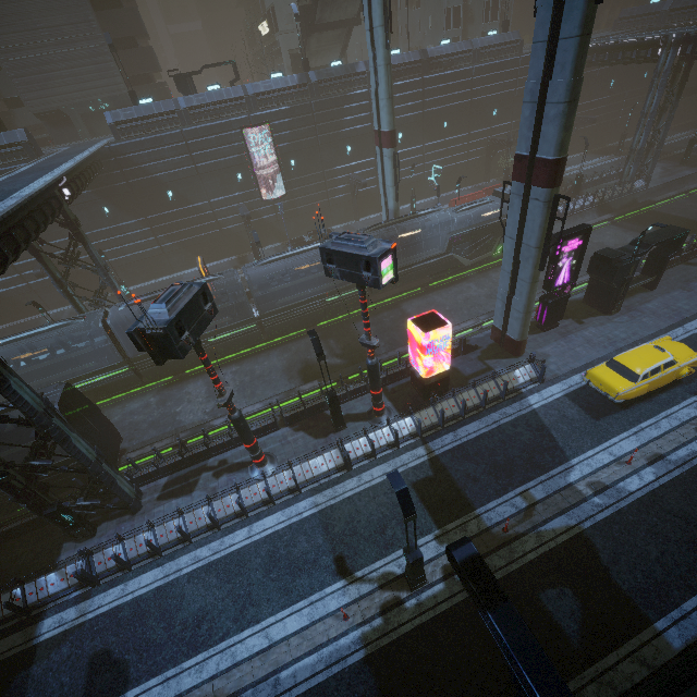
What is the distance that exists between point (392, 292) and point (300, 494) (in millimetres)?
17549

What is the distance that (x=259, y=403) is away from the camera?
2056 centimetres

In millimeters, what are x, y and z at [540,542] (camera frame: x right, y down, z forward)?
(6916, 6994, 12539)

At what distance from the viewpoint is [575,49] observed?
11430 mm

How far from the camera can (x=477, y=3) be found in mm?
46438

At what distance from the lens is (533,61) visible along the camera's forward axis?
12.8m

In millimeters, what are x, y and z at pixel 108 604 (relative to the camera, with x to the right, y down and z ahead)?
(-9039, 9653, 13117)

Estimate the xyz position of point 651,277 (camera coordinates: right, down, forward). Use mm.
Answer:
(19351, -4551, 22234)

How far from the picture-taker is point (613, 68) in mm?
42406

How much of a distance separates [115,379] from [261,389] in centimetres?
918

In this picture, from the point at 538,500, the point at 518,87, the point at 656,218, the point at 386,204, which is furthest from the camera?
the point at 518,87

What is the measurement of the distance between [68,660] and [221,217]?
33.6 meters

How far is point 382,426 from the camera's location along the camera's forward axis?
57.4 feet

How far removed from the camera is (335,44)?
37.1 metres

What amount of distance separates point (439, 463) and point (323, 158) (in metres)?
32.8

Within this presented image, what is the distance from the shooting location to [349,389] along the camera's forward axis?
18.8 m

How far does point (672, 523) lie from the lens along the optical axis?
1239cm

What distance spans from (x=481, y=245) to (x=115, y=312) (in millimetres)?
26237

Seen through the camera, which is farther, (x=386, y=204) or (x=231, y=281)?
(x=231, y=281)

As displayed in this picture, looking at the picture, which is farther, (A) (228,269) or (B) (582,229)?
(A) (228,269)

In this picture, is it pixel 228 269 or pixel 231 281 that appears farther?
pixel 228 269

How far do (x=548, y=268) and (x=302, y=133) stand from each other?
2717 centimetres

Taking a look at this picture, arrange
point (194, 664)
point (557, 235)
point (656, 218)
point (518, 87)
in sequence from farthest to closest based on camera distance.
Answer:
point (518, 87) > point (656, 218) > point (557, 235) > point (194, 664)
